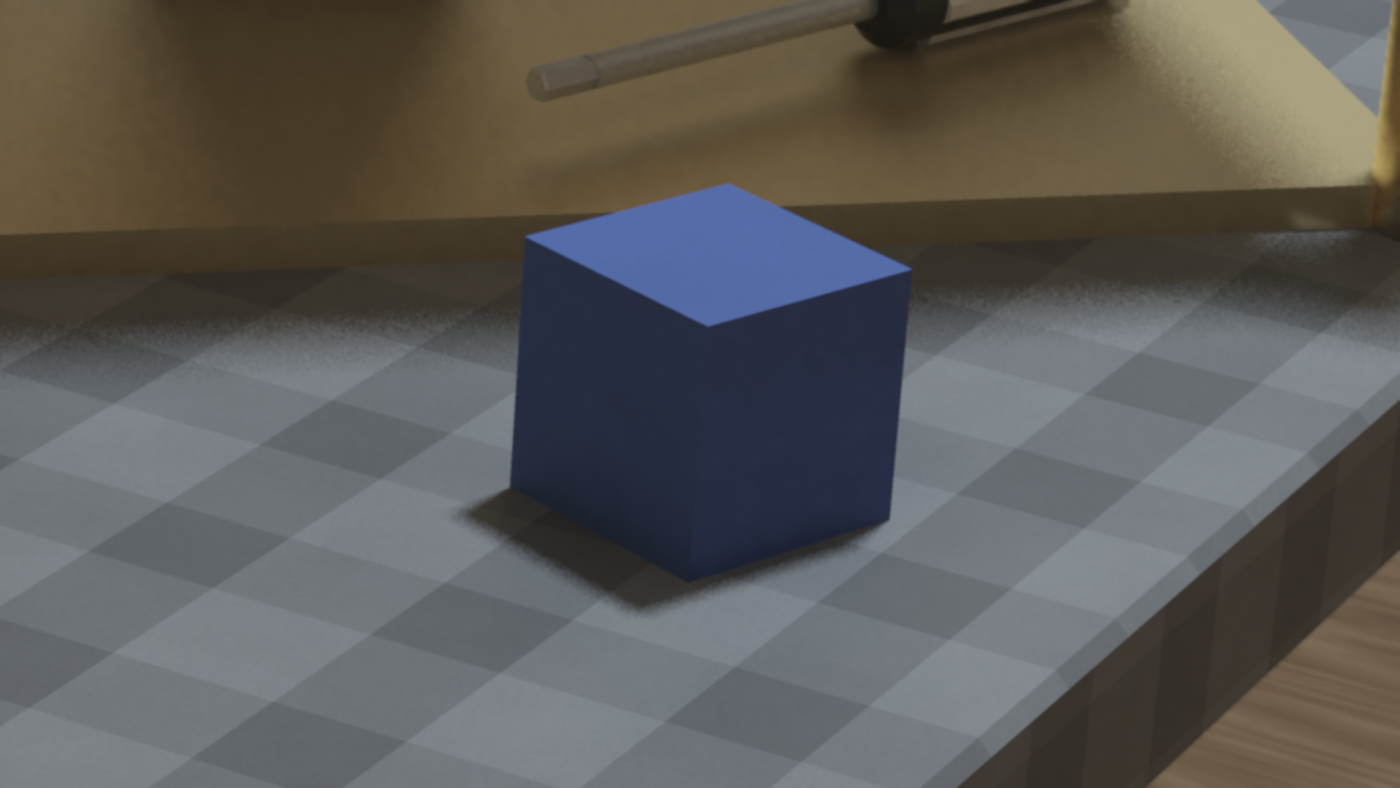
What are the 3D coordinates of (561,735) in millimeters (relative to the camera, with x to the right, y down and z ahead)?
(-16, 40, 693)

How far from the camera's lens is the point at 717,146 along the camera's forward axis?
2.814 feet

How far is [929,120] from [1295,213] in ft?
0.185

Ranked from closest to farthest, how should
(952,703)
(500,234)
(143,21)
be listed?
(952,703) → (500,234) → (143,21)

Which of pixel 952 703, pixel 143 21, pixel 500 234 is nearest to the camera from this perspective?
pixel 952 703

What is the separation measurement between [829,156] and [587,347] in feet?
0.412

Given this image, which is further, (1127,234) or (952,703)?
(1127,234)

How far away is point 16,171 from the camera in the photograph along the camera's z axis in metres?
0.830

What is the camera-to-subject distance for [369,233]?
82.2 cm

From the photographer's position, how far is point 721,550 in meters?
0.737

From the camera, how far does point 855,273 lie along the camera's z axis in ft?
2.429

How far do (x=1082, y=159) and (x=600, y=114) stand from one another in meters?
0.071

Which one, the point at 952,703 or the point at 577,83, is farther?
the point at 577,83

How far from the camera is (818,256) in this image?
29.32 inches

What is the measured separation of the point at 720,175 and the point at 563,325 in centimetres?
10.9

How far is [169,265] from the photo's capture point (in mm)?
816

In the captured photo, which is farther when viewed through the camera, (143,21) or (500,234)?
(143,21)

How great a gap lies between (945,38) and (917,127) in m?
0.037

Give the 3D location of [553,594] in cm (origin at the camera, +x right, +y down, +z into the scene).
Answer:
(-1.8, 2.5, 72.9)

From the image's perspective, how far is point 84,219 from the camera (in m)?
0.815

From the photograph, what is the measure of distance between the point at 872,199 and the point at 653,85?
0.052m

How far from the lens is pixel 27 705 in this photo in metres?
0.691

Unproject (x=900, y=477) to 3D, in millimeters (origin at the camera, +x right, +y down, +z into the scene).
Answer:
(26, 11, 769)
